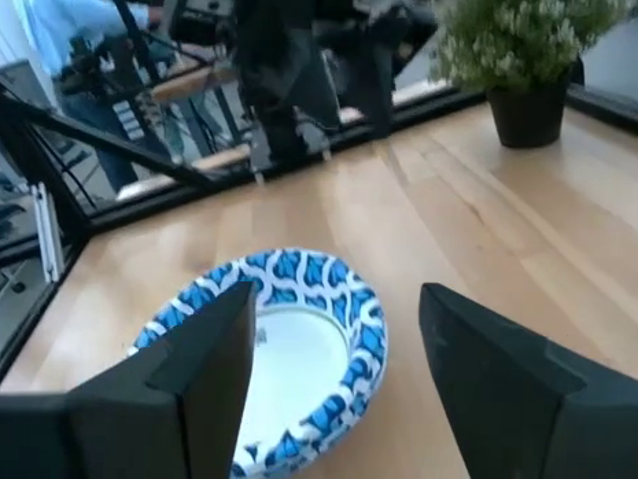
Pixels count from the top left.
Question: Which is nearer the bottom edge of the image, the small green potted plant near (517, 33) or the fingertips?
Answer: The fingertips are closer to the bottom edge than the small green potted plant near (517, 33).

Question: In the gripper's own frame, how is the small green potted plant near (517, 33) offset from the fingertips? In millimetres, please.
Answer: Go 190 mm right, 86 mm up and 355 mm forward.

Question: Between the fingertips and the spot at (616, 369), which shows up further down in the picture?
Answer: In the picture, the spot at (616, 369) appears further down.

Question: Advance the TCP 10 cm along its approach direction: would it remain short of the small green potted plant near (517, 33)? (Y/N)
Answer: Y

